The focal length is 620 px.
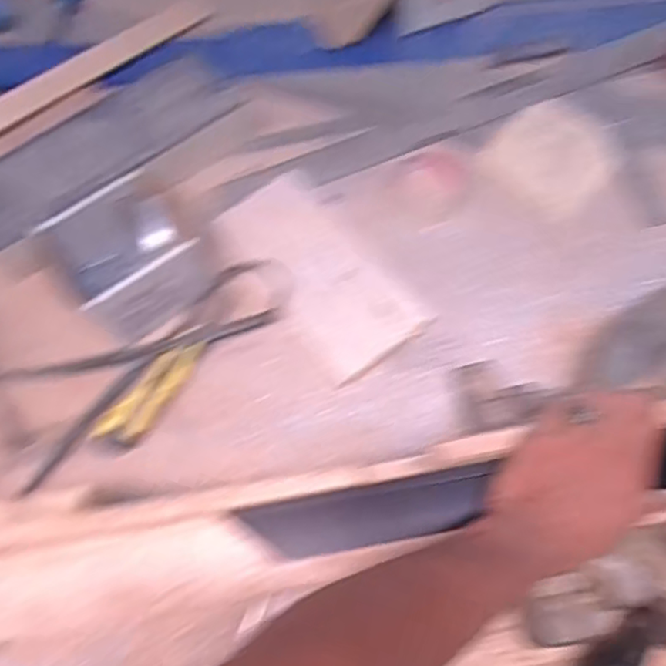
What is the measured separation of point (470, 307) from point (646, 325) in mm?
165

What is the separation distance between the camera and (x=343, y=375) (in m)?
0.628

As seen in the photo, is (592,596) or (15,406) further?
(15,406)

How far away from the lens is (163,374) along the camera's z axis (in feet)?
2.064

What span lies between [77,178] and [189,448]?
324mm

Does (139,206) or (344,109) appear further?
(344,109)

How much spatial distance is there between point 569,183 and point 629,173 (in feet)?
0.233

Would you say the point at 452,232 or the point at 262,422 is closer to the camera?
the point at 262,422

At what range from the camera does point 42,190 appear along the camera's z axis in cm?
66.2

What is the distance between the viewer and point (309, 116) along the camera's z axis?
2.485 ft

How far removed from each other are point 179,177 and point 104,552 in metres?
0.401

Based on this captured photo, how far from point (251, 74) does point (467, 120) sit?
0.892ft

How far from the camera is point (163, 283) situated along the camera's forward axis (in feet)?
2.046

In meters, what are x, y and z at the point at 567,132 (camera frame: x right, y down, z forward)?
(0.280, -0.239, 0.737)

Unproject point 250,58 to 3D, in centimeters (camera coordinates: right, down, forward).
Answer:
(-10.1, -33.7, 76.0)

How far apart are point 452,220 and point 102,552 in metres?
0.479

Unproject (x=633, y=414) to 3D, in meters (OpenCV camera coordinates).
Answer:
(0.219, 0.059, 0.451)

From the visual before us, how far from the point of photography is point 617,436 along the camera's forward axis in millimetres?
442

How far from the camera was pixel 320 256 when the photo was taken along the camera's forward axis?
668mm

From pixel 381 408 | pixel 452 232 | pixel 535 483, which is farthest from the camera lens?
pixel 452 232

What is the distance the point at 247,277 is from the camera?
66.2cm

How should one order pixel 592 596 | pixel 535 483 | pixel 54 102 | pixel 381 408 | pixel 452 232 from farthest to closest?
1. pixel 54 102
2. pixel 452 232
3. pixel 381 408
4. pixel 592 596
5. pixel 535 483

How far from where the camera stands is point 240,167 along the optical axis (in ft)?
2.352
